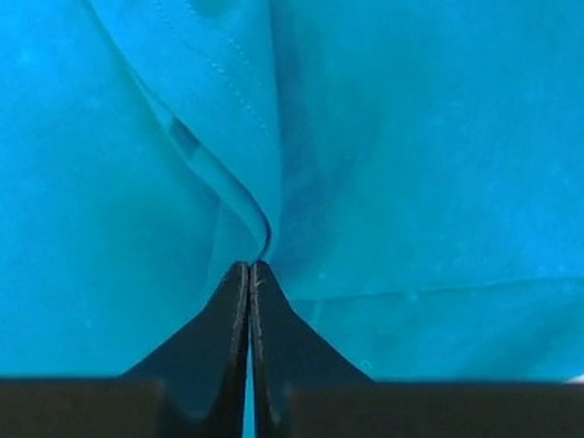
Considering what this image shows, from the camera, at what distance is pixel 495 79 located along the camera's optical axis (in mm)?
156

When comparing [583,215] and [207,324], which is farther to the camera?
[583,215]

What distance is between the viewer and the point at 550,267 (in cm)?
17.0

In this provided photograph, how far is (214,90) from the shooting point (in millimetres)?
155

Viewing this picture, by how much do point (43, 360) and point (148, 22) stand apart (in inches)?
4.51

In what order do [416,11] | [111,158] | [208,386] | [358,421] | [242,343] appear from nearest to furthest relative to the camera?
[358,421], [208,386], [242,343], [416,11], [111,158]

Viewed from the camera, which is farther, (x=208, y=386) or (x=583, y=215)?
(x=583, y=215)

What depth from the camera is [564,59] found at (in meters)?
0.154

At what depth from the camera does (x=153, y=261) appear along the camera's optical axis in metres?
0.181

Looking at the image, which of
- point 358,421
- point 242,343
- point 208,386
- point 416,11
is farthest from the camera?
point 416,11

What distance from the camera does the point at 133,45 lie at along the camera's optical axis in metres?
0.155

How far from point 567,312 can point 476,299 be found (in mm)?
25

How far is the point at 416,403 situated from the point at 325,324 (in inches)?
5.88

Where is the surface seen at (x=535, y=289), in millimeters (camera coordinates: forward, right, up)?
(172, 67, -19)

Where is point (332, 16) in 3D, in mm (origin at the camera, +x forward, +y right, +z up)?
(152, 10, 51)

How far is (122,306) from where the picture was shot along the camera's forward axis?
18.6 centimetres

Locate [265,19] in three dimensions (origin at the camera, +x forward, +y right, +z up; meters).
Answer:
(0.150, -0.007, 0.050)

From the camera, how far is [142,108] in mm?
166

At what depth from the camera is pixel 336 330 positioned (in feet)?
0.597

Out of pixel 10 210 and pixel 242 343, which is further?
pixel 10 210

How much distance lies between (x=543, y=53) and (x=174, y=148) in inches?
3.92

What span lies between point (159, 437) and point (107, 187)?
14.8cm
